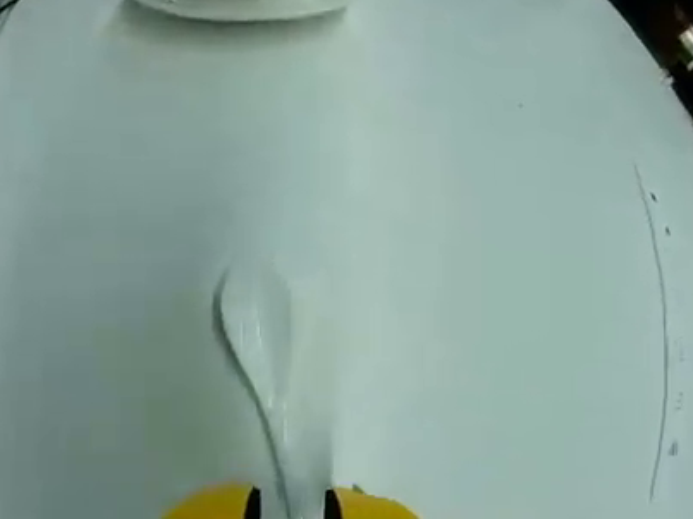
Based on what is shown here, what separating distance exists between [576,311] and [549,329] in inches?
1.23

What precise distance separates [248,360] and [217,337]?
0.015 m

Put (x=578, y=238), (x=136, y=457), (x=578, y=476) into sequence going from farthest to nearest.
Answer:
(x=578, y=238) > (x=578, y=476) > (x=136, y=457)

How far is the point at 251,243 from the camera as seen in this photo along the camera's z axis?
0.472ft

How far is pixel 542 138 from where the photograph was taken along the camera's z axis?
0.228 m

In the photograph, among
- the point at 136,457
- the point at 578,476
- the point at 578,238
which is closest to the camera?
the point at 136,457

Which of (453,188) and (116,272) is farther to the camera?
(453,188)

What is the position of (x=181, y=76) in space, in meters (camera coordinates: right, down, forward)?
(-0.081, -0.101, 0.161)

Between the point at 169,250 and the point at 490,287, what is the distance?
149mm

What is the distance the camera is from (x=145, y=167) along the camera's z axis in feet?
0.462

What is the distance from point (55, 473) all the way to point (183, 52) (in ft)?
0.725

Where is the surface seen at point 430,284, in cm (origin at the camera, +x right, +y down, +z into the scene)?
(3.8, 1.0, 16.1)

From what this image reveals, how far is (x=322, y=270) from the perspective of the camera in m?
0.148

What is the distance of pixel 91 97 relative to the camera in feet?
0.475

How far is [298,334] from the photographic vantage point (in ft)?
0.453

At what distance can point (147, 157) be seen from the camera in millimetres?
143

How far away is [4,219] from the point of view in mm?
114

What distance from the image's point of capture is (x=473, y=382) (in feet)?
0.507

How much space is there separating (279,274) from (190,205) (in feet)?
0.159

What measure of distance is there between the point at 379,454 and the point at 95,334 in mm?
126

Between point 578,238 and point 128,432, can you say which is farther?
point 578,238

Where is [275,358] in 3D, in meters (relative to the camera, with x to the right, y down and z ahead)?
(-0.027, 0.038, 0.132)

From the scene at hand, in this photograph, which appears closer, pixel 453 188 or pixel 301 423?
pixel 301 423
